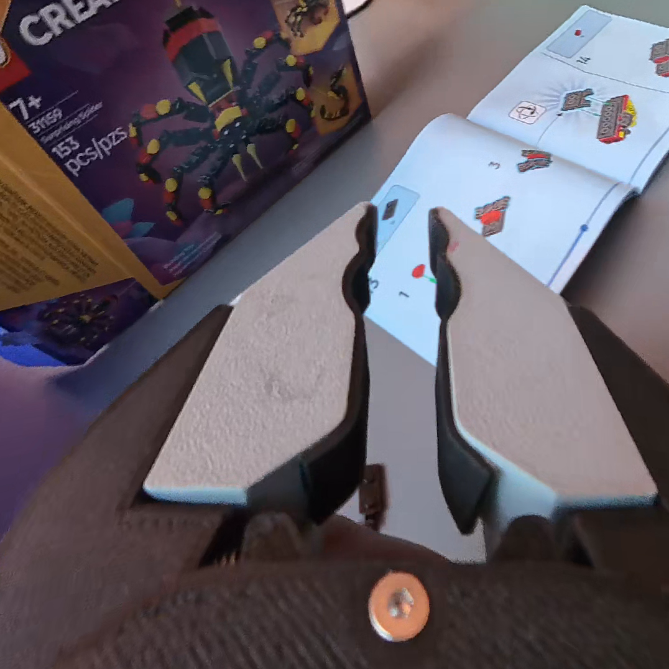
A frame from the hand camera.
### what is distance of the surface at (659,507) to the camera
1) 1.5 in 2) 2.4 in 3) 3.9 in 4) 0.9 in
2

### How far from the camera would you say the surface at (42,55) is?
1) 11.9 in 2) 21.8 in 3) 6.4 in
3

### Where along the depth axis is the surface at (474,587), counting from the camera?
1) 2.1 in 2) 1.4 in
1

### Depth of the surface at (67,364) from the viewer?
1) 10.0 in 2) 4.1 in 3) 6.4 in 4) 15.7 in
1

